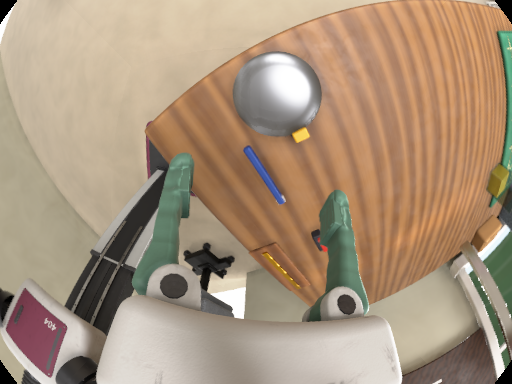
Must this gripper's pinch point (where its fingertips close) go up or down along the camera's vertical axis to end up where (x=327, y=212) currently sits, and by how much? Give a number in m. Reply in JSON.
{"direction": "down", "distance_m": 0.018}

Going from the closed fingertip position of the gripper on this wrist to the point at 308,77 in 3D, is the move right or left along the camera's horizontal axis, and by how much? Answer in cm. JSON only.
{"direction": "right", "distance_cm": 8.2}

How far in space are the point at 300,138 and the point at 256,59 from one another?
15.8cm

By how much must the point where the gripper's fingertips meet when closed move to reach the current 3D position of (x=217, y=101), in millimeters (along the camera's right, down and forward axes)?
(-73, -159, 163)

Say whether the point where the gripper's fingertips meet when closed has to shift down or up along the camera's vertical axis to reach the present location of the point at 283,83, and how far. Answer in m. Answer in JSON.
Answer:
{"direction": "up", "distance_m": 0.173}

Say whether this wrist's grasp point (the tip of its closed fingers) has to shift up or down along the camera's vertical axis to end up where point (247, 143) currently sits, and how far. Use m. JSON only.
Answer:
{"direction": "up", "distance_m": 0.089}

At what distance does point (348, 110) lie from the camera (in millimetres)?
297

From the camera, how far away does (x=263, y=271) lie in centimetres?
181.9

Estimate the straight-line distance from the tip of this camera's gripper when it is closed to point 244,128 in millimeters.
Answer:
224

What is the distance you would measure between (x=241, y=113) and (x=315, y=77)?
0.143 m

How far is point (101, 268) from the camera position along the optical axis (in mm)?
415

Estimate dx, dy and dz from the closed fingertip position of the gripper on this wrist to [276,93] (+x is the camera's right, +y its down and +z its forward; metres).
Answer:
(0.029, -0.158, 0.137)

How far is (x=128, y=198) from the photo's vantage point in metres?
1.400

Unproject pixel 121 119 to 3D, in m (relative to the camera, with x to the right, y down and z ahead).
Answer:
(-0.969, -0.522, 1.011)

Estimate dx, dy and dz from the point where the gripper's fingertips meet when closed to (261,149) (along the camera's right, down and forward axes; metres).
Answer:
(0.006, -0.078, 0.214)

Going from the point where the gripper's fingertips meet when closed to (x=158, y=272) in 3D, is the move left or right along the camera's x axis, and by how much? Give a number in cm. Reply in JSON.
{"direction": "left", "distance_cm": 3.7}

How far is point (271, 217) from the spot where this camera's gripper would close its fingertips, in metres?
0.317

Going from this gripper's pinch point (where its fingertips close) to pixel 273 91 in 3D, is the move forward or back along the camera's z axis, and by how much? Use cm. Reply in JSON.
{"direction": "forward", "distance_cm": 13.5}

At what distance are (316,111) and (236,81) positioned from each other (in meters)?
0.147

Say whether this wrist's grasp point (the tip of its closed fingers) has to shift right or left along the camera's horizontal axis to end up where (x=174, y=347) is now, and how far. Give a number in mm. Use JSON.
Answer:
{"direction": "left", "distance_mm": 22}
